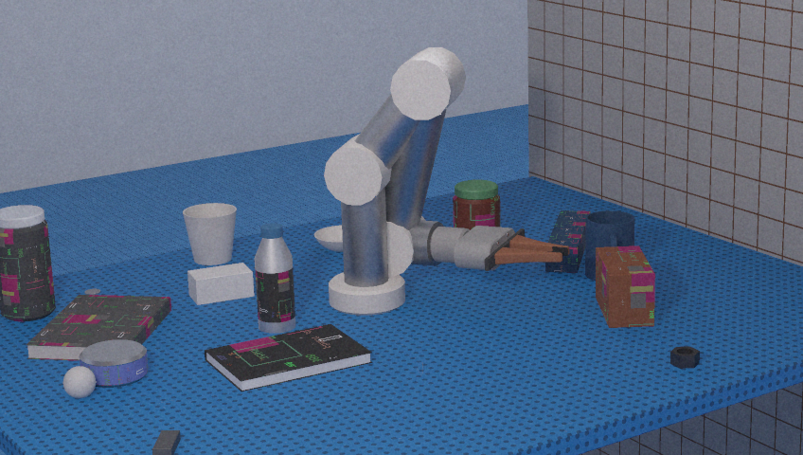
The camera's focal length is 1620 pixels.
### How distant is the box at (221, 283) from the book at (98, 324)? Give it in centimeters.
The actual distance between the book at (98, 324) and the box at (221, 283) is close to 21 cm.

### Depth estimate for the box at (221, 283), please. Give it in centimeters.
The z-distance from the camera to the box at (221, 283) is 233 cm.

### How far from the camera would you say the bottle at (275, 282) is? Give it in centimeters.
From where the picture was taken, the bottle at (275, 282) is about 218 cm away.

### What's the camera's distance to the jar at (25, 264)? Give it in centimeters.
Along the camera's viewing axis, the jar at (25, 264) is 225 cm out.

